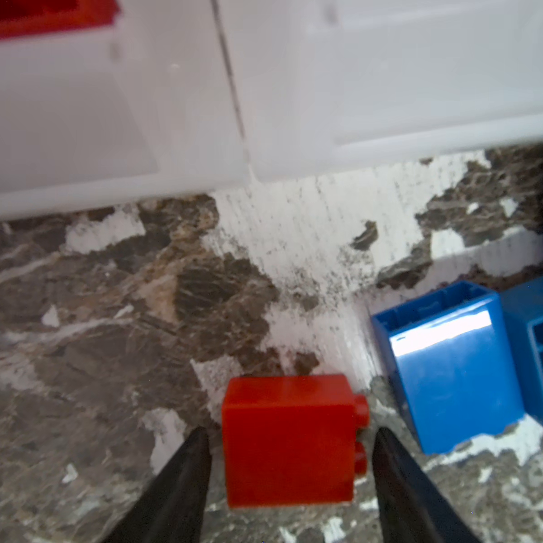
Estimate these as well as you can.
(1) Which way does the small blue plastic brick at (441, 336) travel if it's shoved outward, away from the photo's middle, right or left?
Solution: Right
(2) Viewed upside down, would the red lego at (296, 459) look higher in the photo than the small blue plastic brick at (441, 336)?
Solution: Yes
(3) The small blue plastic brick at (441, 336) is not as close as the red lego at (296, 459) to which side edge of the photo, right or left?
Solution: Left
